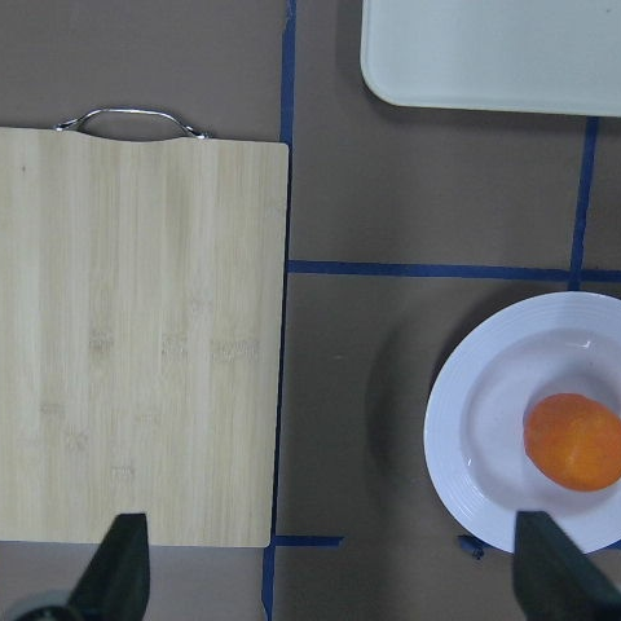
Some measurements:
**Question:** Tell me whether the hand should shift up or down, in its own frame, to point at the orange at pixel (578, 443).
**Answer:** Down.

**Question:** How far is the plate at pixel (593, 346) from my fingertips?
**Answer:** About 40.4 cm.

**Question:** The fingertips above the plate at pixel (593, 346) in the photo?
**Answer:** No.

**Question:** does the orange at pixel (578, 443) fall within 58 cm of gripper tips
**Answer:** Yes.

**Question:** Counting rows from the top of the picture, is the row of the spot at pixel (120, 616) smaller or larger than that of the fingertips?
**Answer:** Larger.

